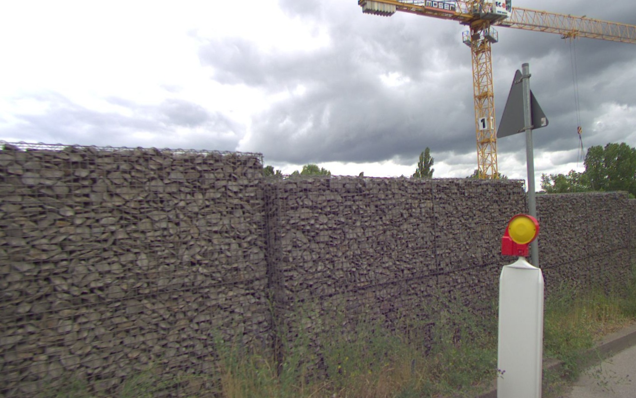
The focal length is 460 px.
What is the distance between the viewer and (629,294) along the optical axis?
7.90 meters

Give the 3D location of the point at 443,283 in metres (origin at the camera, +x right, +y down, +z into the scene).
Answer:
(1.40, 0.91, 5.04)

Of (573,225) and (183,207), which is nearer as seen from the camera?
(183,207)

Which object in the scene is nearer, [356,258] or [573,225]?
[356,258]

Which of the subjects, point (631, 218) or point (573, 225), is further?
point (631, 218)

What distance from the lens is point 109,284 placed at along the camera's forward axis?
3.12m

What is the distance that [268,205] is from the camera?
13.0 feet

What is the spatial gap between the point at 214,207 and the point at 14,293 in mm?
1407

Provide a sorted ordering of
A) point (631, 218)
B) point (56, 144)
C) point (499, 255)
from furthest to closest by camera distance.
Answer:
point (631, 218), point (499, 255), point (56, 144)

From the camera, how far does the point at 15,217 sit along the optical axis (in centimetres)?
286

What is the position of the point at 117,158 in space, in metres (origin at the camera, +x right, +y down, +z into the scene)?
(-1.37, -0.26, 3.25)

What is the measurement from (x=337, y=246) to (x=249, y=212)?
2.82 feet

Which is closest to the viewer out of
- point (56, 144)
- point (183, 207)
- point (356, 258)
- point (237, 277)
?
point (56, 144)

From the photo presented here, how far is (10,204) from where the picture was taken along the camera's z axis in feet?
9.31

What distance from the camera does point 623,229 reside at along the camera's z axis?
8304 mm

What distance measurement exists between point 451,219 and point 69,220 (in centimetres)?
382

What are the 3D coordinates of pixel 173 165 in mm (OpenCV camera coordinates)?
(-1076, -233, 3515)

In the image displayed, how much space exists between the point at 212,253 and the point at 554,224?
17.3 ft

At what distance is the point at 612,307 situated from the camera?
6.79 metres

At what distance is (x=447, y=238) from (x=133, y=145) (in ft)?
11.1

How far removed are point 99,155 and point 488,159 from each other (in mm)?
53157

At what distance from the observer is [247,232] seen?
12.6 ft

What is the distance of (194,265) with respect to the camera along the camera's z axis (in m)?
3.52
